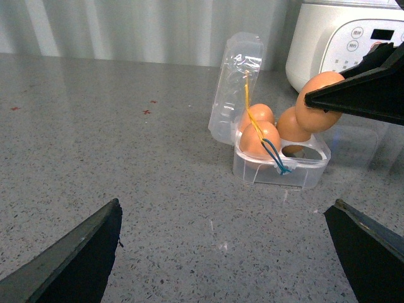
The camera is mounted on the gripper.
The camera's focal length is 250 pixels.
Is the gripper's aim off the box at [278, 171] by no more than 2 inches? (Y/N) N
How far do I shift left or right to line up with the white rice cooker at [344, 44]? Should be 8.7 inches right.
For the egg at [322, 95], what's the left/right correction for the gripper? About 3.7 inches right, I think.
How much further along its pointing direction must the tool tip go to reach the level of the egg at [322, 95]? About 5.3 inches along the axis.
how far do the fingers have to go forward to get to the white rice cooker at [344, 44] Around 14.1 inches to go.
